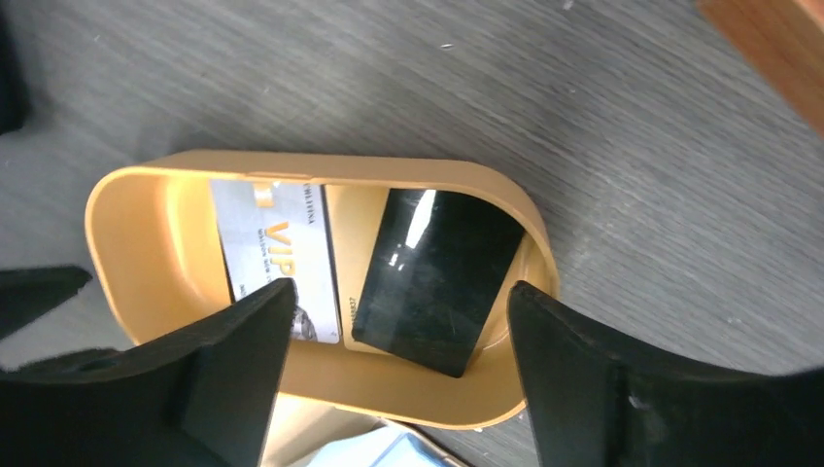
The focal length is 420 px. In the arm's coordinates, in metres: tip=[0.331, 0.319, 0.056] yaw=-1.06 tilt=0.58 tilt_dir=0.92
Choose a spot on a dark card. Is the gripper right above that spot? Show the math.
Dark card: pixel (438, 277)
Spot straight below the gripper: (415, 260)
Offset right in the image ~ 0.010 m
Offset up in the image ~ -0.007 m
Image right, in the arm's axes = (cos(yaw), sin(yaw)) = (cos(-1.06), sin(-1.06)) = (0.489, -0.872)
Image up, in the arm's axes = (-sin(yaw), cos(yaw)) = (0.872, 0.489)
Move = offset right * image right + offset up * image up = 0.010 * (0.489, -0.872) + (-0.007) * (0.872, 0.489) = (-0.001, -0.012) m
Target = tip + move = (0.331, 0.319) + (-0.001, -0.012) = (0.330, 0.307) m
Length of the move = sqrt((-0.001)**2 + (-0.012)**2) = 0.012 m
Lined up (within 0.02 m)? 0.012 < 0.02, so yes
